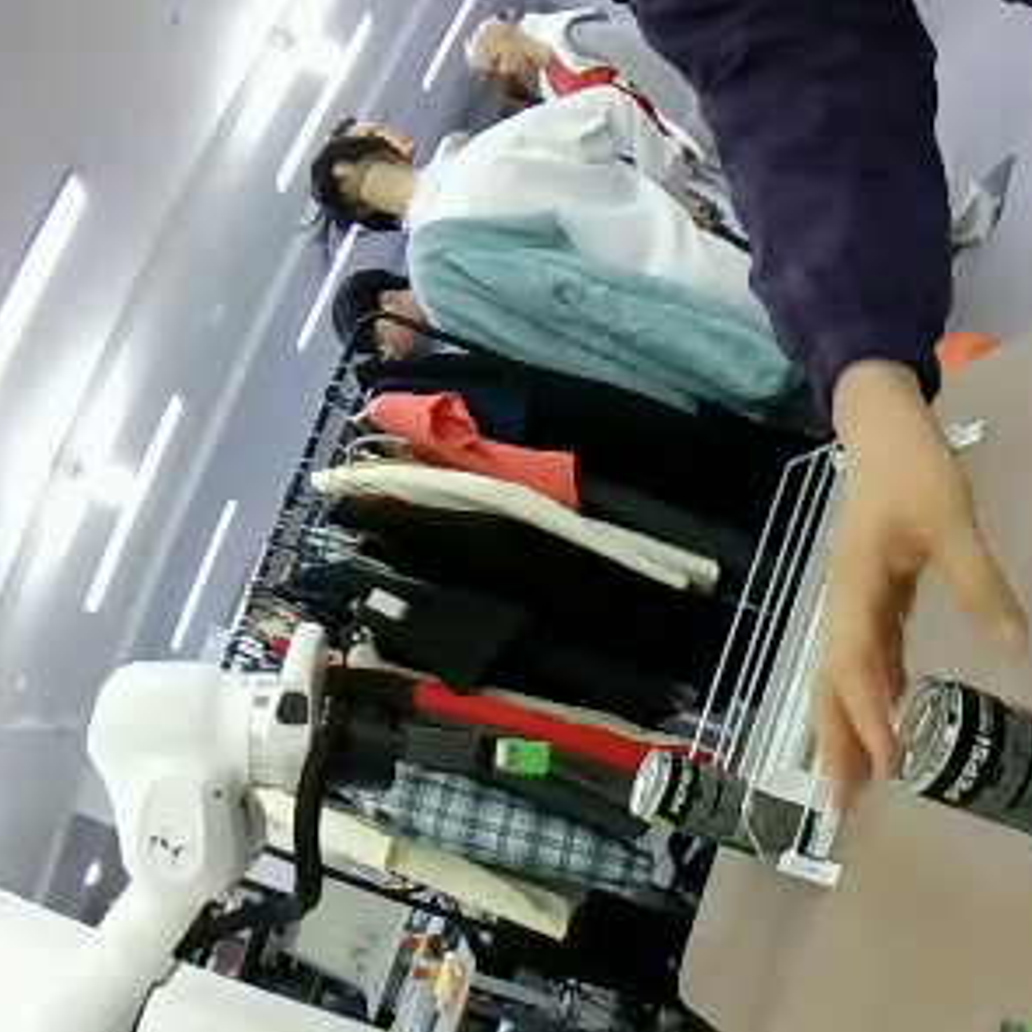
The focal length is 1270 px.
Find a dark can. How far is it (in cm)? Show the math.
Position in the image: (984, 753)
Edge pixels: (985, 815), (1022, 709)
Apparent size = sqrt((1022 - 985)^2 + (815 - 709)^2) = 112 px
Physical size: about 5.1 cm
Distance from the camera = focal length * physical size / apparent size = 1270 * 5.1 / 112 = 57.8 cm
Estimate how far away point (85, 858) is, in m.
4.711
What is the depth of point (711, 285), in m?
2.281
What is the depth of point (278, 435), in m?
5.346
